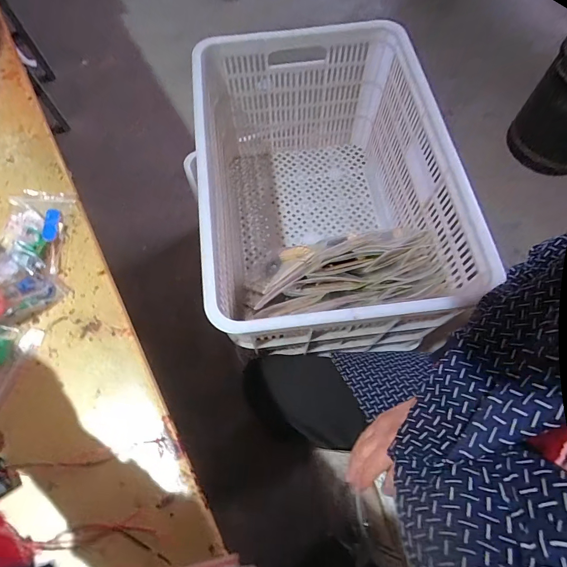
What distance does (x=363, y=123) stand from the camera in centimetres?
89.2

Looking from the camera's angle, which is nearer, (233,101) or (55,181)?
(55,181)

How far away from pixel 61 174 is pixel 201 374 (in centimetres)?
85.2

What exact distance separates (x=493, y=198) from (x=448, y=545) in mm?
1449

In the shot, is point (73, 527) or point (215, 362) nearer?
point (73, 527)

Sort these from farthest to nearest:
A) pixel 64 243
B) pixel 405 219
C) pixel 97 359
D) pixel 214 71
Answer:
1. pixel 405 219
2. pixel 214 71
3. pixel 64 243
4. pixel 97 359

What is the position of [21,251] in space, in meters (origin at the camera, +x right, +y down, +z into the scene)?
(-0.288, -0.035, 0.388)

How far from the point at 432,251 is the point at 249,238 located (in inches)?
16.40

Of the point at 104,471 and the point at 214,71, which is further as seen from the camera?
the point at 214,71

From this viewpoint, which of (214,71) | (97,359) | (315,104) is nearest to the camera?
(97,359)

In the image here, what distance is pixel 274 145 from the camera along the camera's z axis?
0.934 metres

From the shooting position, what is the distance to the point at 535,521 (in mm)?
168

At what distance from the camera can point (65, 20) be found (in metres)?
1.238

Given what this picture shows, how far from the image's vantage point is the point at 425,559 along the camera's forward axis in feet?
0.669

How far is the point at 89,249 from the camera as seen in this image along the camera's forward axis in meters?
0.407

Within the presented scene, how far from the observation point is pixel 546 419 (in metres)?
0.206

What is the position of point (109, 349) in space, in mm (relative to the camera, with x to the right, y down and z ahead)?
(-180, 69, 364)

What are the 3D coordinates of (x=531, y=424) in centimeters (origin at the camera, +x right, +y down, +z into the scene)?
(14.6, 8.3, 21.0)

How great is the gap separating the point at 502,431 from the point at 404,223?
0.592 metres

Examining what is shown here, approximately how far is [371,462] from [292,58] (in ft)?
2.481

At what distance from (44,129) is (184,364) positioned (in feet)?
2.835

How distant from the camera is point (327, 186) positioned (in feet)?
3.019

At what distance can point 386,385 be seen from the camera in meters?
0.521
